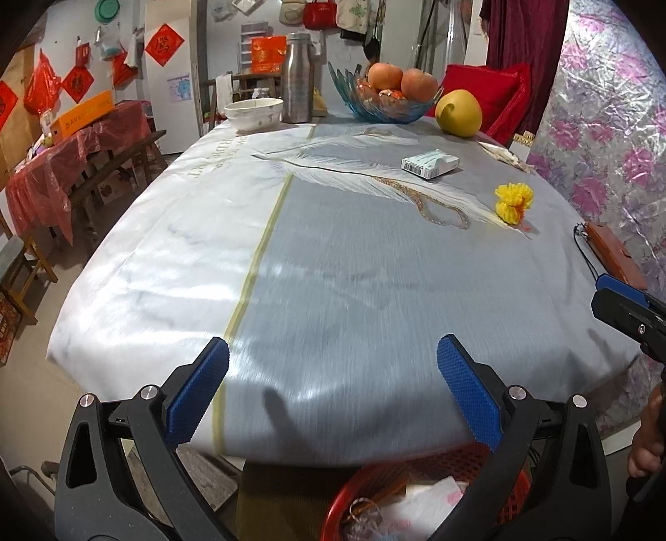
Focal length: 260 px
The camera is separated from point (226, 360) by 4.2 inches.
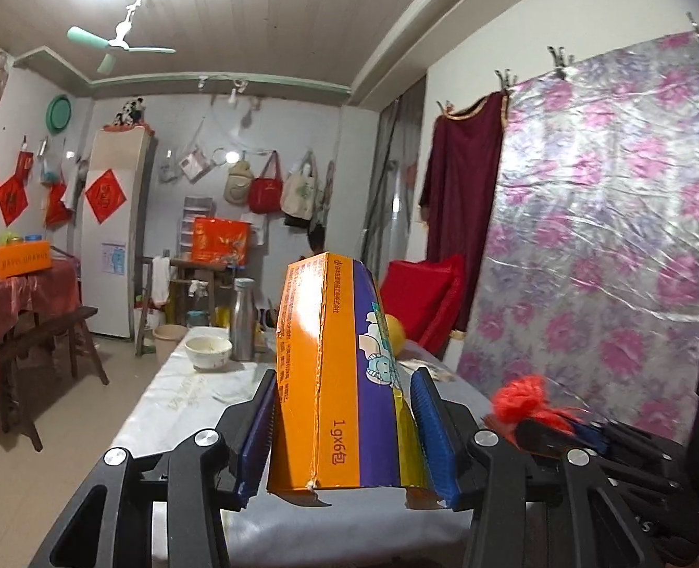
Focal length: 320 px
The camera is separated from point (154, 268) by 80.2 inches.
